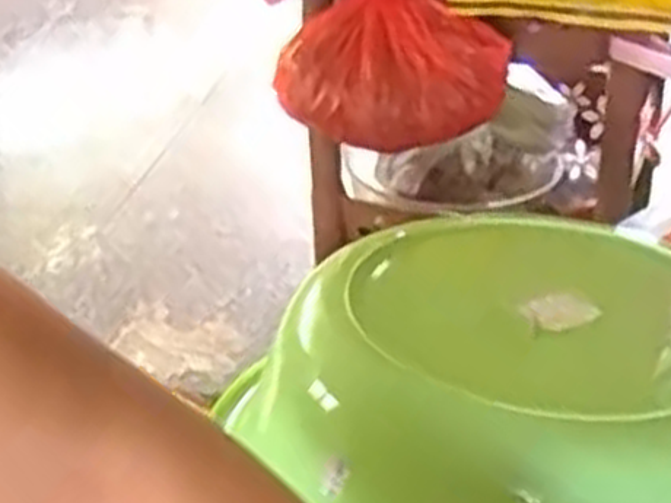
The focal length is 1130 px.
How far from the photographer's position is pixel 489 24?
34.38 inches

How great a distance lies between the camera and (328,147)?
3.299ft

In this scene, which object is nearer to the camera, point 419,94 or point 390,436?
point 390,436

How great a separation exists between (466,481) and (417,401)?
4.1 centimetres

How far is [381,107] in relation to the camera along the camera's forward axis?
851mm

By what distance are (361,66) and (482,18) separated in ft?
0.352

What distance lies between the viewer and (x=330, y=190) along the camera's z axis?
1019 mm

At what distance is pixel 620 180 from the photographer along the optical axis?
92.8 cm

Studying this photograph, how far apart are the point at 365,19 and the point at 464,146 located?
0.267 metres

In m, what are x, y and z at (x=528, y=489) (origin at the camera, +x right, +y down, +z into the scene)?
(0.082, 0.101, 0.471)

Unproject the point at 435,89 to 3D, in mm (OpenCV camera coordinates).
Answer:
(75, -121, 853)

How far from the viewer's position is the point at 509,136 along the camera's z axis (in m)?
1.178

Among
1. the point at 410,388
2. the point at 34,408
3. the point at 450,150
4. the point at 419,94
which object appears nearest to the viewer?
the point at 34,408

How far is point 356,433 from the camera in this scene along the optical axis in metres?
0.517

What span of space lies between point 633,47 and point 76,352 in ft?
2.108

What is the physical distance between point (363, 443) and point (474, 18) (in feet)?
1.468

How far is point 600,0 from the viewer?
2.671 feet

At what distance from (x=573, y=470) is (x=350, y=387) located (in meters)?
0.114

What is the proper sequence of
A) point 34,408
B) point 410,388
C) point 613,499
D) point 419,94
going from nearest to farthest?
point 34,408
point 613,499
point 410,388
point 419,94

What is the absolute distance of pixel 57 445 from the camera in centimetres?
31.2

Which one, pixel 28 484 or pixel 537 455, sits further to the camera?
pixel 537 455

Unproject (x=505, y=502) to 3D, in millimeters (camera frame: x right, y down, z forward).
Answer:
(73, 107, 476)

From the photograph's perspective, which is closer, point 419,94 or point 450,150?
point 419,94
